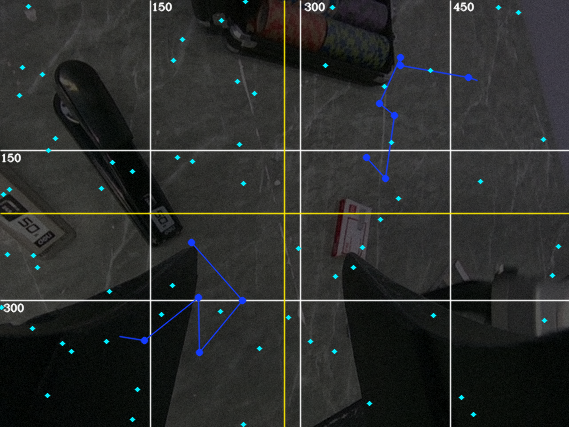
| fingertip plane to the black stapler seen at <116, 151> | 12 centimetres |
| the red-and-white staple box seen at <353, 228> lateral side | right |
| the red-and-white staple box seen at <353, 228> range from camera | 39 centimetres |
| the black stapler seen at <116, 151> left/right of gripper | left |
